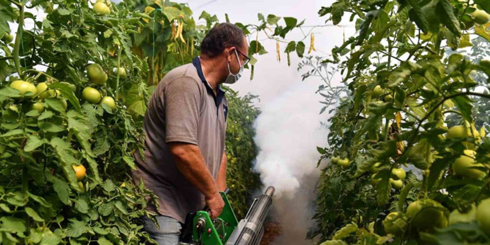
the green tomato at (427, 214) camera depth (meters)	1.3
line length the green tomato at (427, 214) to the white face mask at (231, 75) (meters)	1.2
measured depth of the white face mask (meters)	2.4
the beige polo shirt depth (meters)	2.1
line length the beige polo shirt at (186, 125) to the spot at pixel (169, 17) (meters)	0.9
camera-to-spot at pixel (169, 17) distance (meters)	2.8
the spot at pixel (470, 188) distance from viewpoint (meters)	1.3
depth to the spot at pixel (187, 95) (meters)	2.1
